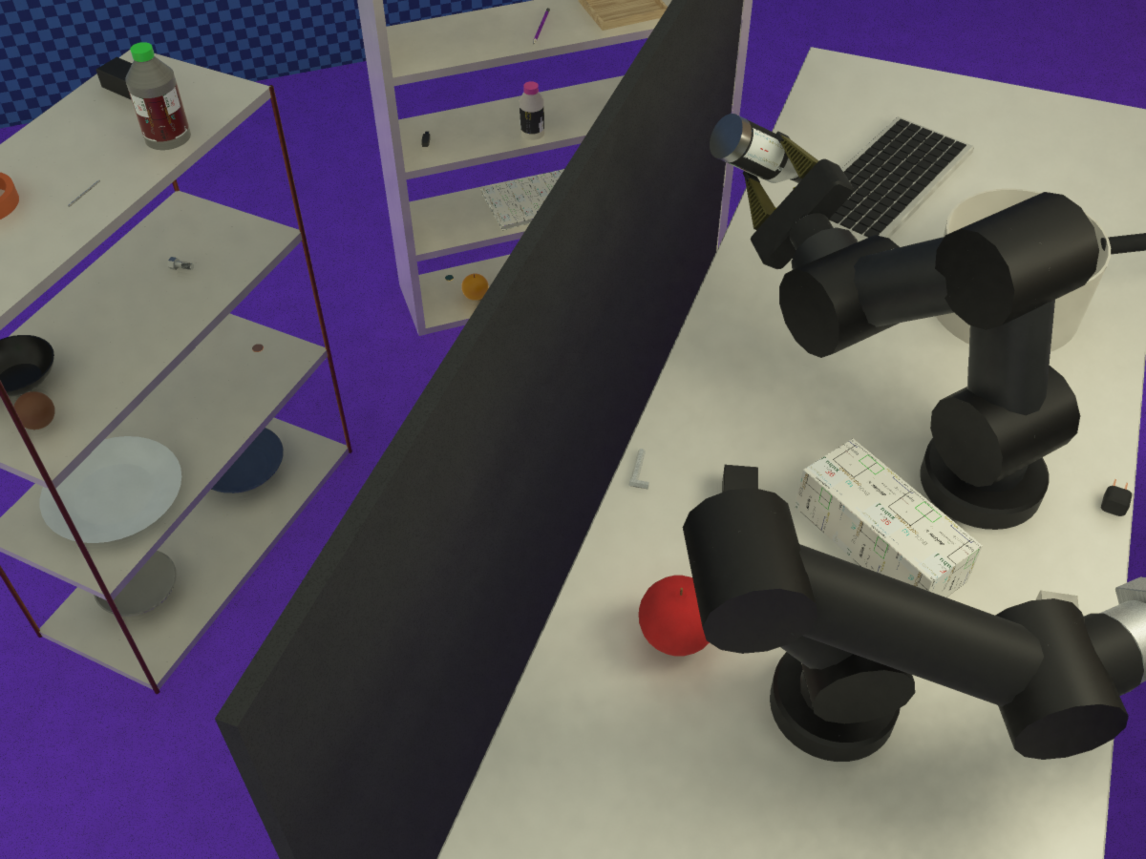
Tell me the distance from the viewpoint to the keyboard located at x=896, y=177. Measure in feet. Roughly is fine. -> 6
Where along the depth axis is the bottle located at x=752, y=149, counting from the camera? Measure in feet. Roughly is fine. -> 5
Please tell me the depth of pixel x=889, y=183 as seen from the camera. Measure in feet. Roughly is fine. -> 6
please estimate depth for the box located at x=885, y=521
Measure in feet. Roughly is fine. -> 4
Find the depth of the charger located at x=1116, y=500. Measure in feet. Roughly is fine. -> 4
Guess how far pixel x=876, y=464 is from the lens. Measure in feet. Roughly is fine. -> 4
